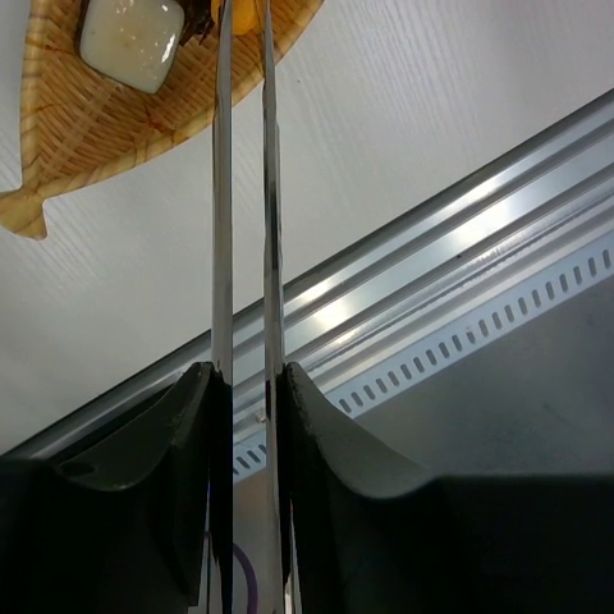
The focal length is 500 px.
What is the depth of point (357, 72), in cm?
27.8
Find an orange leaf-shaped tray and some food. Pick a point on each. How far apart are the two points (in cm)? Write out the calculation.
Orange leaf-shaped tray: at (90, 128), depth ≈ 25.1 cm
Food: at (129, 37), depth ≈ 22.1 cm
Offset in the image plane ≈ 4.0 cm
Depth offset = 25.1 - 22.1 = 3.0 cm
Total distance = √(offset in the image plane² + depth offset²) = √(4.0² + 3.0²) = 5.0 cm
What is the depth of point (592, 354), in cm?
41.7
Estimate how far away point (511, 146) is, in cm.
31.3
